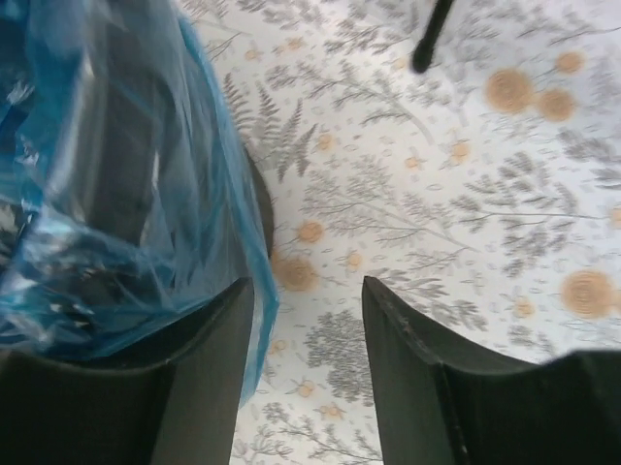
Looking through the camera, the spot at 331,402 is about 12.7 inches away.
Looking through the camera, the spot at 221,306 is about 4.3 inches away.
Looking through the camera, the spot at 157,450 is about 2.5 inches away.
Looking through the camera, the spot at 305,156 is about 13.4 inches away.
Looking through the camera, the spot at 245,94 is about 13.7 inches away.
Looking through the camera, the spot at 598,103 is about 12.5 inches away.
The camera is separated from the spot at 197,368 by 3.1 inches.
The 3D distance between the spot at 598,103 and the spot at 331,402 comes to 13.4 inches.
